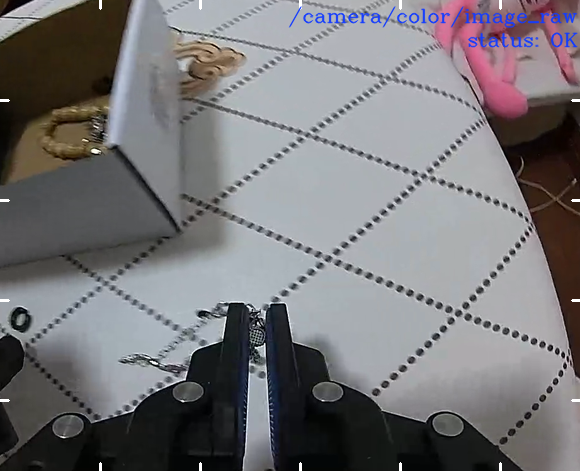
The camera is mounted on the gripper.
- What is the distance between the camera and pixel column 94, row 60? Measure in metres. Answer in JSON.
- {"estimate_m": 0.201}
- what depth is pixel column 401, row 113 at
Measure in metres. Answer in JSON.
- {"estimate_m": 0.198}
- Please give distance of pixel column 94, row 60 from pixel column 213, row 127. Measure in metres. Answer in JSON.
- {"estimate_m": 0.092}
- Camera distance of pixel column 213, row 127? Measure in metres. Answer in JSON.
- {"estimate_m": 0.205}
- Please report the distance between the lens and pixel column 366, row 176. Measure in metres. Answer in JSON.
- {"estimate_m": 0.185}
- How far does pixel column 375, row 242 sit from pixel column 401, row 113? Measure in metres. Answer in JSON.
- {"estimate_m": 0.077}
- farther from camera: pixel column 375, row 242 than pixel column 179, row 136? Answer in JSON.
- {"estimate": false}
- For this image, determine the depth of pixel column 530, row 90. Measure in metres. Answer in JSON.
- {"estimate_m": 0.500}
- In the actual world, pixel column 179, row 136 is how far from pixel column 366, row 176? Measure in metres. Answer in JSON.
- {"estimate_m": 0.101}
